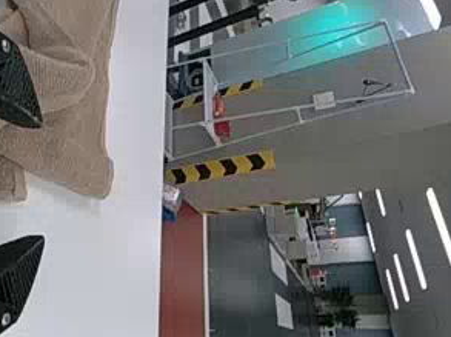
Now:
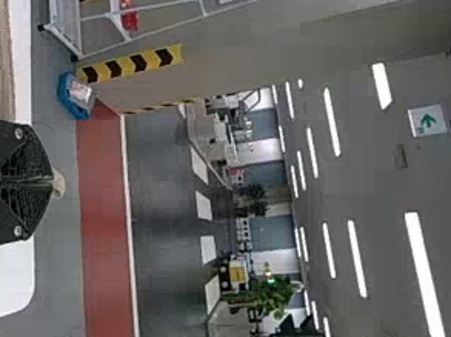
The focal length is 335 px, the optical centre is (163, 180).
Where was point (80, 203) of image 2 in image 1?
[160, 311]
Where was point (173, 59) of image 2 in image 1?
[265, 163]
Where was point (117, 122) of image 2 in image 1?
[200, 221]
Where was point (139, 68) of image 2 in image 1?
[229, 171]
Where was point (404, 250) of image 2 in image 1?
out of view
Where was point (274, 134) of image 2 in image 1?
[361, 232]
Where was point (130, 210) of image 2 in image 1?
[208, 316]
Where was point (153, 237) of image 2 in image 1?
out of view
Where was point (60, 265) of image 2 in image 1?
out of view
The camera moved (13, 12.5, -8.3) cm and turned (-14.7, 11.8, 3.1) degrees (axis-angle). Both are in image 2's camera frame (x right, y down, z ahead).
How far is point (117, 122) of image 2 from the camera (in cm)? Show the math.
Same point in image 1: (200, 221)
Lens distortion: small
Corrected for the turn = (200, 221) rotated by (14.7, -11.8, -3.1) degrees = (130, 134)
Shift in x = 130 - 117 = 13 px
Pixels from centre = 130 - 163 = -33 px
Depth = (focal length · move right - pixels from centre · move ahead) / shift = (335 · 13 - (-33) · (-8.3)) / 13 = (4355 - 273.9) / 13 = 4081.1 / 13 = 313.9 cm
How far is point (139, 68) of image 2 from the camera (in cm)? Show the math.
Same point in image 1: (229, 171)
Lens distortion: small
Corrected for the turn = (229, 171) rotated by (14.7, -11.8, -3.1) degrees = (157, 81)
Shift in x = 157 - 139 = 18 px
Pixels from centre = 157 - 163 = -6 px
Depth = (focal length · move right - pixels from centre · move ahead) / shift = (335 · 13 - (-6) · (-8.3)) / 18 = (4355 - 49.8) / 18 = 4305.2 / 18 = 239.2 cm
